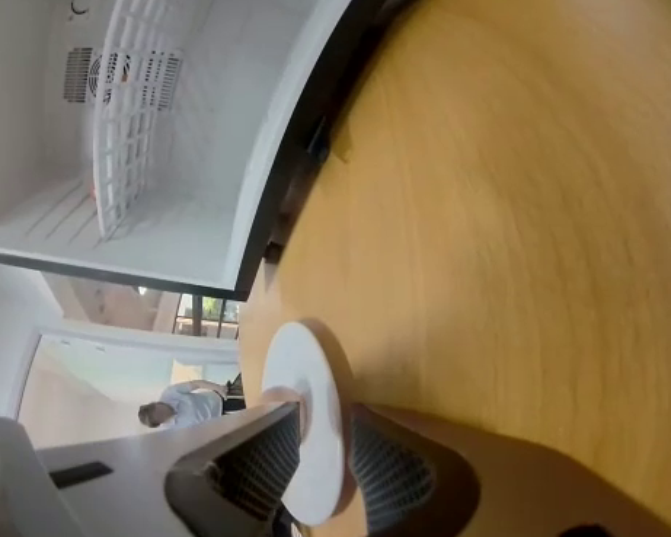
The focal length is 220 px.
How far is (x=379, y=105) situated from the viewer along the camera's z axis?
14.1cm

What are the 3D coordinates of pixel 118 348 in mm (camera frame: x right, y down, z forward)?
(-1611, 546, 1135)

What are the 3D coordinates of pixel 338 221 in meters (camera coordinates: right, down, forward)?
(0.002, -0.034, 0.160)

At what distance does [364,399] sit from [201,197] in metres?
0.378

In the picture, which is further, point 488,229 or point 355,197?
point 355,197

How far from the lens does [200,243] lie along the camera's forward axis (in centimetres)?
26.0

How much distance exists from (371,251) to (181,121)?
36.3 cm

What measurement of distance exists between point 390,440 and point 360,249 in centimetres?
10.0

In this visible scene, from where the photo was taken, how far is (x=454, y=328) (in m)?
0.075

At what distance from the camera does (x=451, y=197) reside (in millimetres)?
86

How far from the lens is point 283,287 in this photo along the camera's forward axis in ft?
0.796

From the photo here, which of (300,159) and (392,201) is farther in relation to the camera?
(300,159)

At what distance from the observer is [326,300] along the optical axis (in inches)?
6.15

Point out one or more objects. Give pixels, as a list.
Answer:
- plate (296, 373)

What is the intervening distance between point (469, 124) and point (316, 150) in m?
0.129

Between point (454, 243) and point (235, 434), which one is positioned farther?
point (454, 243)

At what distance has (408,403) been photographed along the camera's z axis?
87 mm

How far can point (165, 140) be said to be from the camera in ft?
0.893
